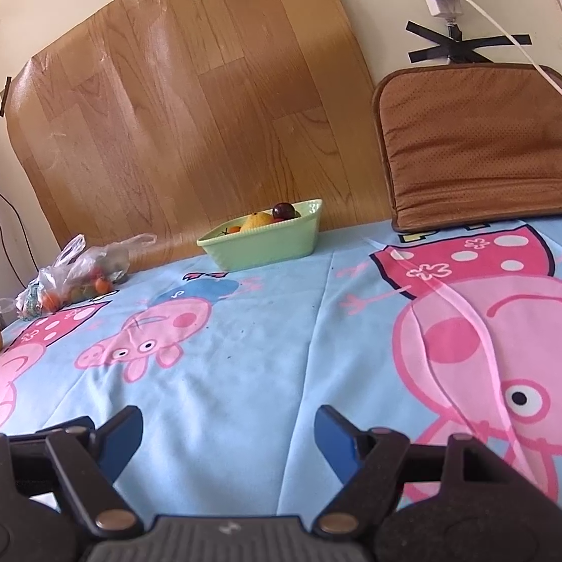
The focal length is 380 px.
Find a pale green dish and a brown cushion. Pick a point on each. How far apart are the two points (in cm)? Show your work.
Pale green dish: at (287, 240), depth ≈ 44.6 cm
Brown cushion: at (478, 142), depth ≈ 41.2 cm
Offset across the image ≈ 33.8 cm
Depth offset = 44.6 - 41.2 = 3.4 cm
Total distance = sqrt(offset across the image^2 + depth offset^2) = sqrt(33.8^2 + 3.4^2) = 34.0 cm
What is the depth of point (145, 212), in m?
0.699
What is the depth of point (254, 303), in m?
0.368
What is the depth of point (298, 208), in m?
0.561
